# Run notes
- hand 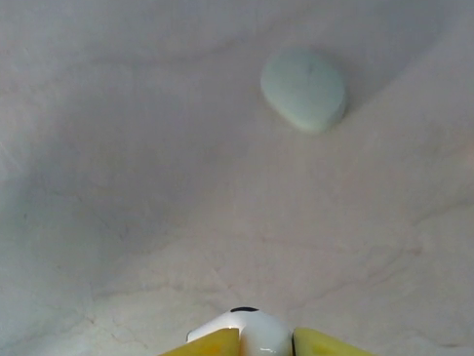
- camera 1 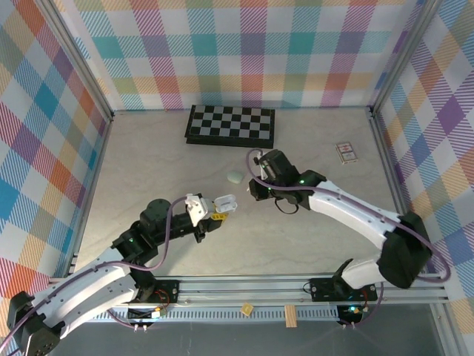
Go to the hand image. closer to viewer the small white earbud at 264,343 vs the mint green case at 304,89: the small white earbud
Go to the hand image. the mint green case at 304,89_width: 6.1 centimetres
